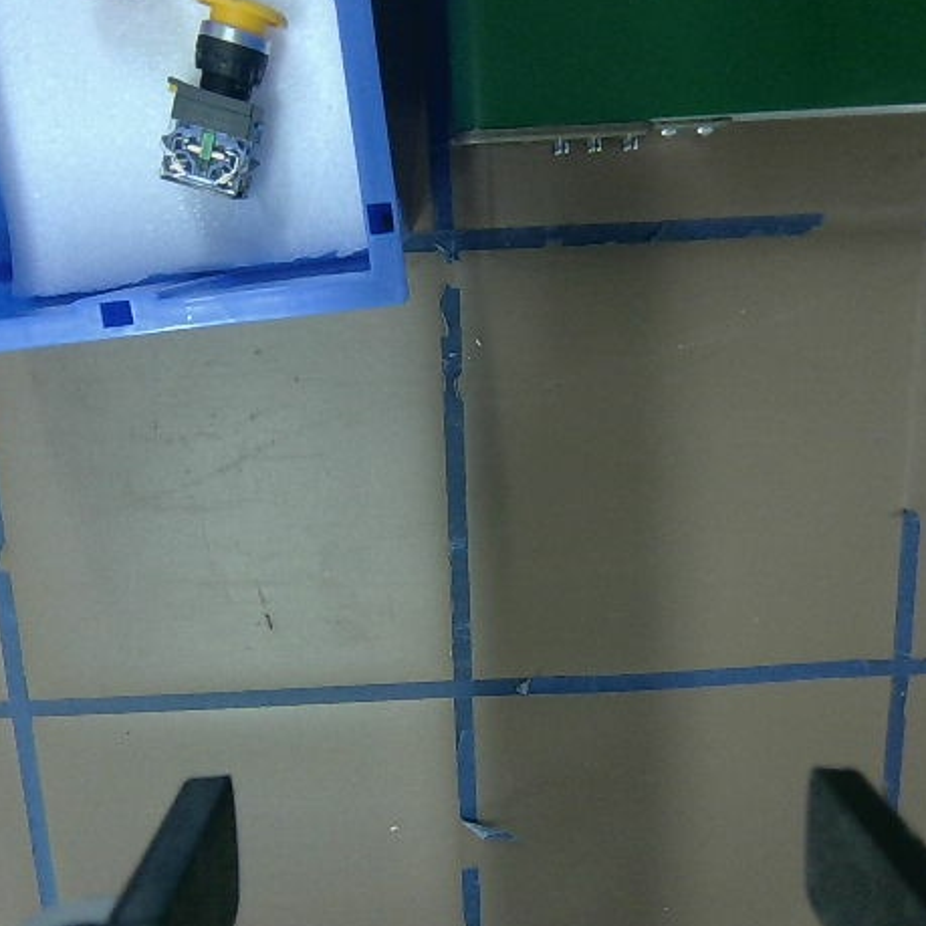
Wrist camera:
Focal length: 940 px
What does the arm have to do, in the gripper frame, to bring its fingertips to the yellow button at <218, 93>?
left by 107 mm, up by 182 mm, forward by 249 mm

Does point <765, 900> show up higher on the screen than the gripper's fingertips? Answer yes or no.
no

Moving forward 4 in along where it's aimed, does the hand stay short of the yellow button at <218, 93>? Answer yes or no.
yes

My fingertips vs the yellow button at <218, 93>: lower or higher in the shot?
lower

